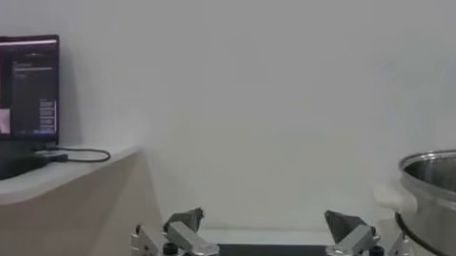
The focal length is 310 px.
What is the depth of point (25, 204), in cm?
82.2
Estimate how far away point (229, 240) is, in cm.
68.8
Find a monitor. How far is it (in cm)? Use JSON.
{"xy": [2, 69], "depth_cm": 72.4}
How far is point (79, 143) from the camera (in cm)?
77.1
